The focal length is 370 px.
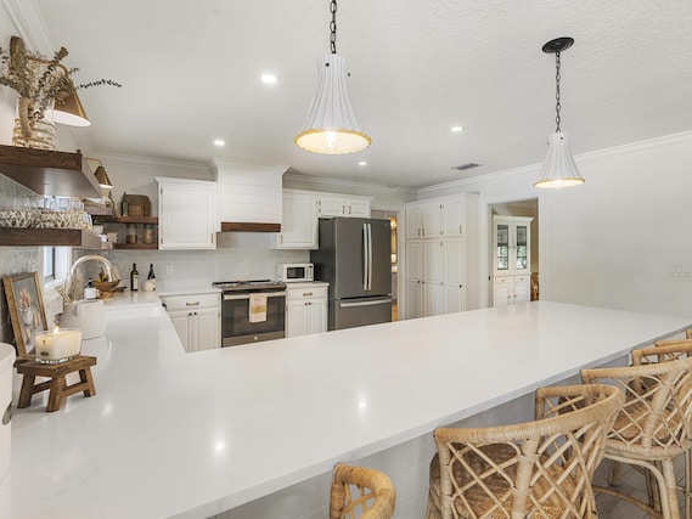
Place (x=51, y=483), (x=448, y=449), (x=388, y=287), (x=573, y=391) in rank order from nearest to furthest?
(x=51, y=483)
(x=448, y=449)
(x=573, y=391)
(x=388, y=287)

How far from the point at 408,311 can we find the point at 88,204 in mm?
4519

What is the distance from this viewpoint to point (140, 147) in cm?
377

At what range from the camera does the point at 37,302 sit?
1.59 m

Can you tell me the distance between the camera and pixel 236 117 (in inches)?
114

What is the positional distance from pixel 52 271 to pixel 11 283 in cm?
137

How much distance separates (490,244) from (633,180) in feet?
6.10

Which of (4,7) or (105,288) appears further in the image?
(105,288)

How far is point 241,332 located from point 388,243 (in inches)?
83.5

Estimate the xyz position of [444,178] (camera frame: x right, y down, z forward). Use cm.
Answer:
(140, -115, 518)

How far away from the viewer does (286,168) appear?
14.7 feet

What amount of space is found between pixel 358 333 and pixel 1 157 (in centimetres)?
151

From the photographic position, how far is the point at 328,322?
460 cm

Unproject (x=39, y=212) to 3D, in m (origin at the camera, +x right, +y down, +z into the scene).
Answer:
(-1.05, -0.16, 1.32)

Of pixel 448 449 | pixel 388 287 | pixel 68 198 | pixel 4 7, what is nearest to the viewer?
pixel 448 449

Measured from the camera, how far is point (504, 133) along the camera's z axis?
10.5 feet

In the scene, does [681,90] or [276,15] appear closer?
[276,15]

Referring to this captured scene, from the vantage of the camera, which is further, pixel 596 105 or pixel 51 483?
pixel 596 105

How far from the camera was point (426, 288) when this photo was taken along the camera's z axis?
5.53m

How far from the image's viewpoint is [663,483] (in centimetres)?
123

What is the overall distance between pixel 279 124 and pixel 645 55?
242 centimetres

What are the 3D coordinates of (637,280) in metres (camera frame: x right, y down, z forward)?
(2.84, 0.20, 3.46)

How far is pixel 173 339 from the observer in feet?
6.16
